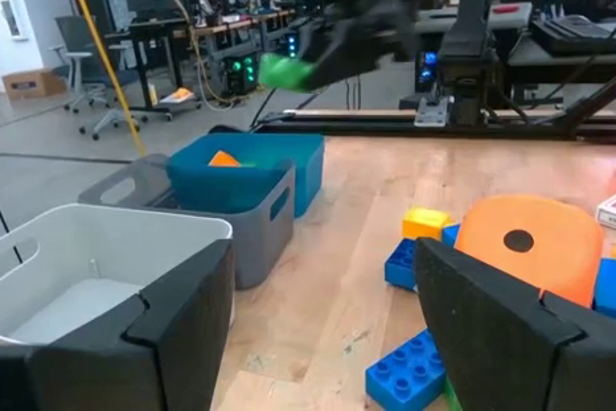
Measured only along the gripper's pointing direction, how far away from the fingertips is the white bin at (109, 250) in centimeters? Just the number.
26.1

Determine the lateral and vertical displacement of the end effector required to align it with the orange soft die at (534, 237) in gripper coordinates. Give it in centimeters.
right 14.8, down 7.1

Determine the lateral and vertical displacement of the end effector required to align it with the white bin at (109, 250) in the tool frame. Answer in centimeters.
left 17.5, down 14.9

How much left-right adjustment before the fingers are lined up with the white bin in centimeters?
left 17.5

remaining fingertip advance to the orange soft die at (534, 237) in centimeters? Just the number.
14.2

